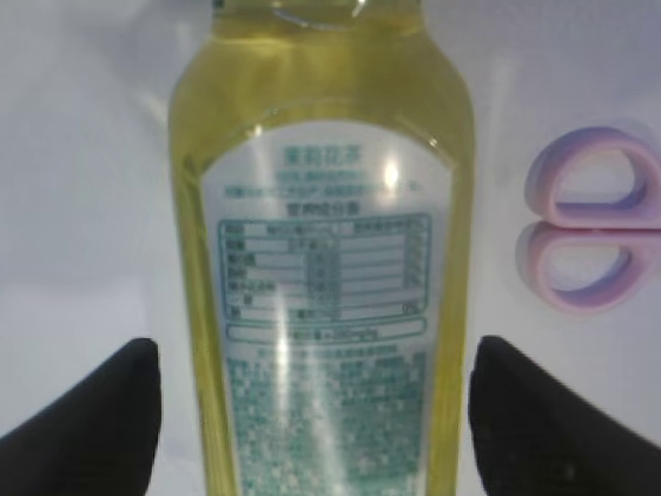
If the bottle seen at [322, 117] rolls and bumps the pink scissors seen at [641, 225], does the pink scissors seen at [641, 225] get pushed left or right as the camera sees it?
right
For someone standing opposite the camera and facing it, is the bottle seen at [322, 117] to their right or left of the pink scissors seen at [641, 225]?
right
